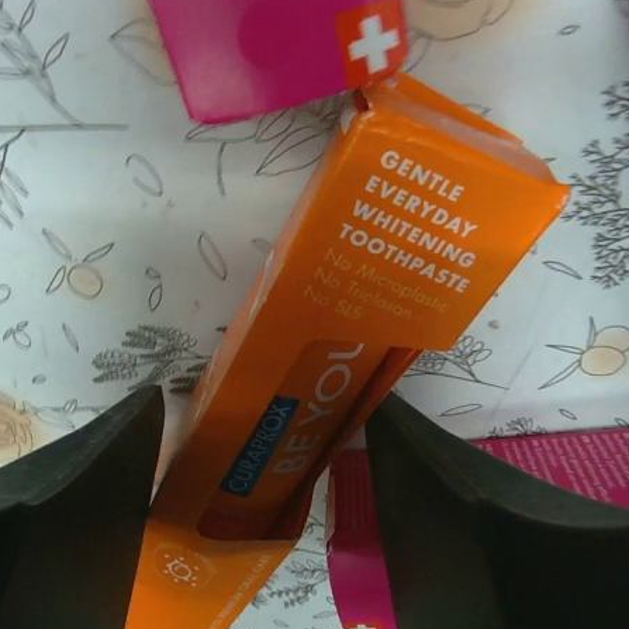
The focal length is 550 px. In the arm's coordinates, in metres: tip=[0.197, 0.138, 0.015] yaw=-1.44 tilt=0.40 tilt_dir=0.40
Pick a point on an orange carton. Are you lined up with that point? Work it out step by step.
Orange carton: pixel (425, 201)
Spot straight below the gripper: (262, 398)
Offset right in the picture ~ 0.030 m
Offset up in the picture ~ 0.066 m
Picture right, in the arm's axes = (cos(yaw), sin(yaw)) = (cos(-1.44), sin(-1.44)) = (0.130, -0.991)
Picture up, in the arm's axes = (-sin(yaw), cos(yaw)) = (0.991, 0.130)
Move = offset right * picture right + offset up * picture up = 0.030 * (0.130, -0.991) + 0.066 * (0.991, 0.130) = (0.069, -0.021) m
New position = tip + move = (0.197, 0.138) + (0.069, -0.021) = (0.266, 0.117) m
Distance to move = sqrt(0.069**2 + (-0.021)**2) = 0.072 m
Lined up (within 0.02 m)? 0.072 >= 0.02, so no
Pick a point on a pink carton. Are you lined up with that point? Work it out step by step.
Pink carton: pixel (256, 49)
Spot straight below the gripper: (262, 398)
Offset right in the picture ~ 0.005 m
Offset up in the picture ~ 0.085 m
Picture right, in the arm's axes = (cos(yaw), sin(yaw)) = (cos(-1.44), sin(-1.44)) = (0.130, -0.991)
Picture up, in the arm's axes = (-sin(yaw), cos(yaw)) = (0.991, 0.130)
Move = offset right * picture right + offset up * picture up = 0.005 * (0.130, -0.991) + 0.085 * (0.991, 0.130) = (0.085, 0.006) m
New position = tip + move = (0.197, 0.138) + (0.085, 0.006) = (0.282, 0.144) m
Distance to move = sqrt(0.085**2 + 0.006**2) = 0.085 m
Lined up (within 0.02 m)? 0.085 >= 0.02, so no
